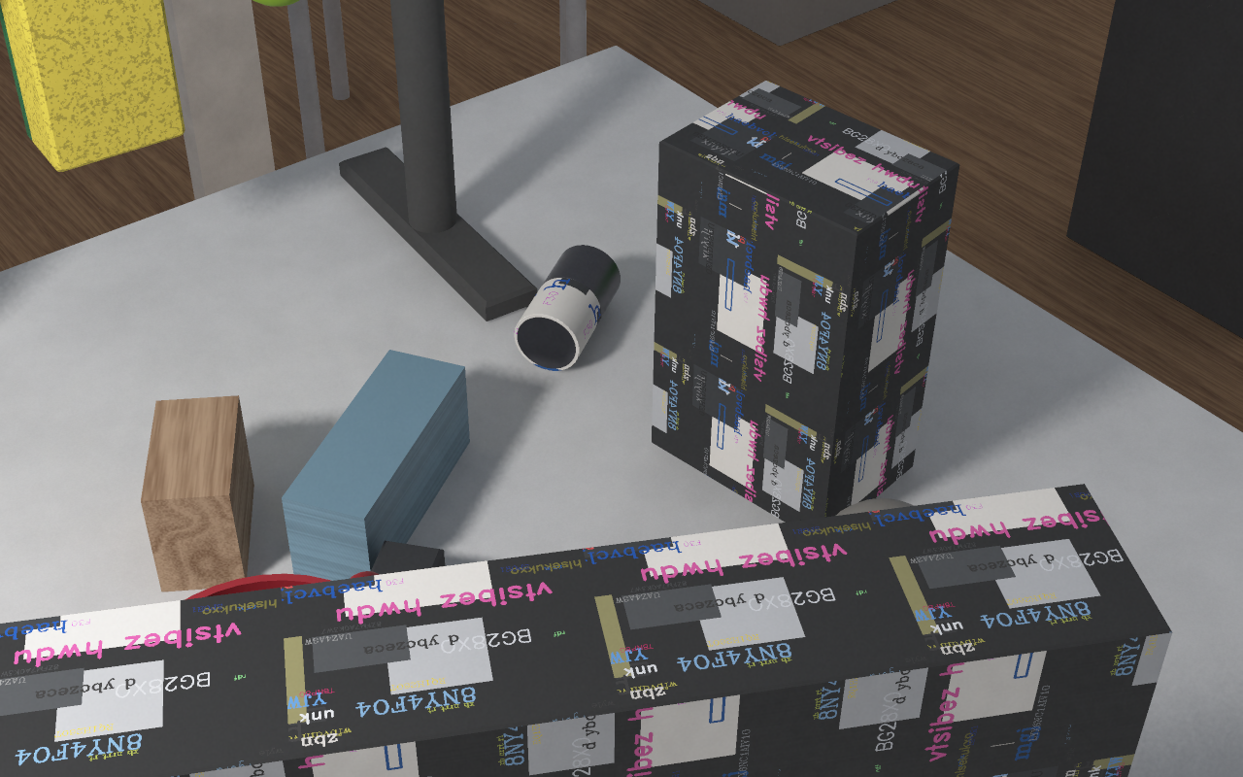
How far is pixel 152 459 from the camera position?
69.1cm

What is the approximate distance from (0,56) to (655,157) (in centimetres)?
230.2

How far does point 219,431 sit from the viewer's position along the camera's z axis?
0.705 metres

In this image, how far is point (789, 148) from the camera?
0.674m

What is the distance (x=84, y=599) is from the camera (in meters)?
0.701

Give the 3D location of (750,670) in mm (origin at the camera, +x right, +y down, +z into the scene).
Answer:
(31, 69, 417)

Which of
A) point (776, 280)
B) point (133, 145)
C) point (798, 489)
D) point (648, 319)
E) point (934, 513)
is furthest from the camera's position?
point (648, 319)

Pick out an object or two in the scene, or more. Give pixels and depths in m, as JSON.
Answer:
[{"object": "battery", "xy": [567, 308], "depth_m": 0.805}, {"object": "box", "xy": [795, 300], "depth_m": 0.667}]

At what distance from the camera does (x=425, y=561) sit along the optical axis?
68.4 cm

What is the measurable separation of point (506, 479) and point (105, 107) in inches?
9.48

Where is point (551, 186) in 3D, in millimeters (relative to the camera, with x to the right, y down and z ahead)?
(-39, -111, 945)

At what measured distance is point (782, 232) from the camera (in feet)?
2.148

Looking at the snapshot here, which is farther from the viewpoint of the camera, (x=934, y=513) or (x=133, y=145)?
(x=133, y=145)

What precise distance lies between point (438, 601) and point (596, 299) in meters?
0.402

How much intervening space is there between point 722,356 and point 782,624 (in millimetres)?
295

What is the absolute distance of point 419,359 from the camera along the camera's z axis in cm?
75.4

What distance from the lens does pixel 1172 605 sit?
0.703 meters

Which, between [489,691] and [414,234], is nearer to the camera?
[489,691]
